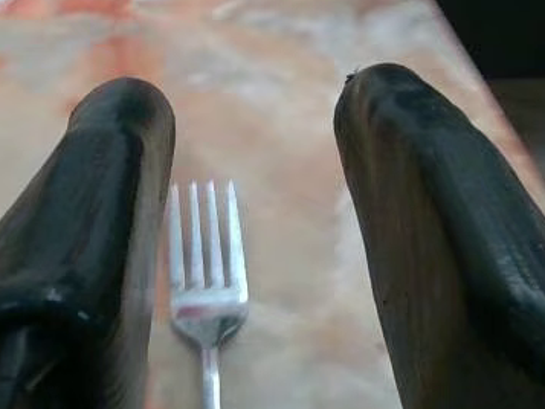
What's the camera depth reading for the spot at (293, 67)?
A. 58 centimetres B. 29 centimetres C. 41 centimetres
B

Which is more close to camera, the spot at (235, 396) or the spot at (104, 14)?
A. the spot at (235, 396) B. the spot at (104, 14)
A

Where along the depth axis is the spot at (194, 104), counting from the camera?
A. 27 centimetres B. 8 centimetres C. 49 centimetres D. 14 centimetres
A

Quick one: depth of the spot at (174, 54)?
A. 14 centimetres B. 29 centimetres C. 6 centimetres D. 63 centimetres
B

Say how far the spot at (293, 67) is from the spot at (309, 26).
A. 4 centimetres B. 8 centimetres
A

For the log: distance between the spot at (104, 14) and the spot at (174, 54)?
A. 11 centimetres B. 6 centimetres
B

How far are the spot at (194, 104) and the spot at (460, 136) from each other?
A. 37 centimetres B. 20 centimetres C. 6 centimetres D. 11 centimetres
B

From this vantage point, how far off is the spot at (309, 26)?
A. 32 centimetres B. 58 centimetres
A

